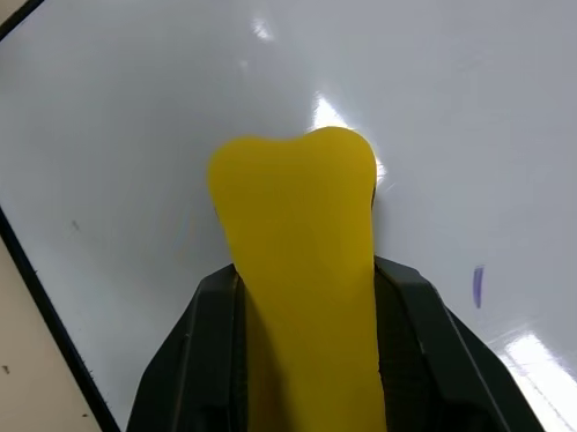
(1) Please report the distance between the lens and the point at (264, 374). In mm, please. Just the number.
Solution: 88
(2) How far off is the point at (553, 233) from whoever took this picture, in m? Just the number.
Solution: 0.105
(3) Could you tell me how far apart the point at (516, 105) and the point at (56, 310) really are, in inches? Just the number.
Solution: 5.1
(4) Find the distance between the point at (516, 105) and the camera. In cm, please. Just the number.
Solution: 11.1
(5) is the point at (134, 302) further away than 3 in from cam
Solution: yep
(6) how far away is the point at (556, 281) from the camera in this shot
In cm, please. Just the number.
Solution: 10.3
